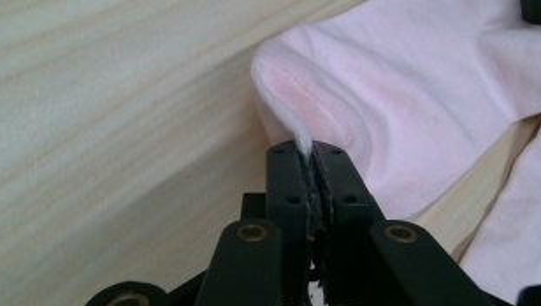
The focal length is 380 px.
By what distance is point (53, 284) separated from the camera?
0.099 meters

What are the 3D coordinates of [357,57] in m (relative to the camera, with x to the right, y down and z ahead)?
(0.031, -0.034, 0.136)

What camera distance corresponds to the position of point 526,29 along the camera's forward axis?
17.6 centimetres

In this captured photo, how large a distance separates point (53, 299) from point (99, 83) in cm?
6.2

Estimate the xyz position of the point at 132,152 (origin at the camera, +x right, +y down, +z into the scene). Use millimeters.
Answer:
(-41, 0, 114)

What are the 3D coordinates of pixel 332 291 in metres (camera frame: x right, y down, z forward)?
(0.013, 0.029, 0.080)

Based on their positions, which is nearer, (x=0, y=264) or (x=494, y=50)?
(x=0, y=264)

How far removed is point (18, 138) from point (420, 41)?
153 mm

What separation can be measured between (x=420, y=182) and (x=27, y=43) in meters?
0.135

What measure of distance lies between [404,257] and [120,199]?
0.262 feet

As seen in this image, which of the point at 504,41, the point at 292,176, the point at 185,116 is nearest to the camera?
the point at 292,176

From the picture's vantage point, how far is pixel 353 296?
0.079 m

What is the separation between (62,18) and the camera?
11.7 cm

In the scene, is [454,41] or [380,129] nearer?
[380,129]

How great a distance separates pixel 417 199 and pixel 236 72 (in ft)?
0.254

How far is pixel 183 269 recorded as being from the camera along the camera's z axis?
110mm

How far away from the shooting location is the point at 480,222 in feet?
0.500

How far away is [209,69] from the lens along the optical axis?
12.9 centimetres

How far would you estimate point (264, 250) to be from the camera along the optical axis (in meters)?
0.066

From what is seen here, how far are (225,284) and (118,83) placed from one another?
8.2 centimetres

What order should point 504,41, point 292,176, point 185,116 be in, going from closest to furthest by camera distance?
point 292,176 < point 185,116 < point 504,41

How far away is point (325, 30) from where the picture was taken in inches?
5.65

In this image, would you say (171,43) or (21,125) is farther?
(171,43)
